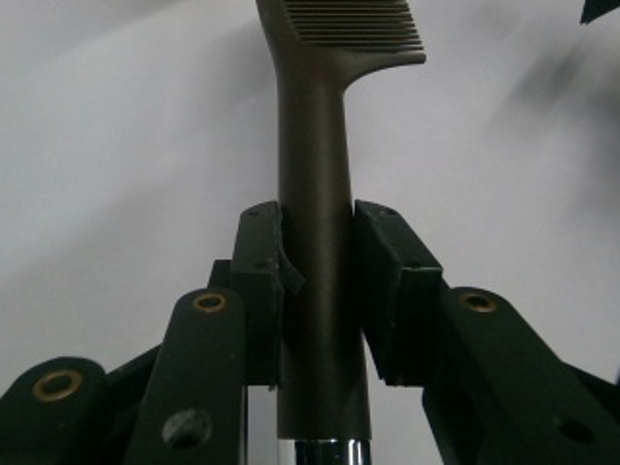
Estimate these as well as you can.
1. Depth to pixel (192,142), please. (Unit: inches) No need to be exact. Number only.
7
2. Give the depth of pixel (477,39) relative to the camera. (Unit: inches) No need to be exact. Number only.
11
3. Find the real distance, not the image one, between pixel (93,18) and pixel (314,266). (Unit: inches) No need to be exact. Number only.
6
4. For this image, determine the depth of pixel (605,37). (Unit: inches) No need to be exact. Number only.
14
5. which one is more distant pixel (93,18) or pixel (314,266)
pixel (93,18)
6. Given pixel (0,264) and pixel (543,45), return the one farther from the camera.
pixel (543,45)
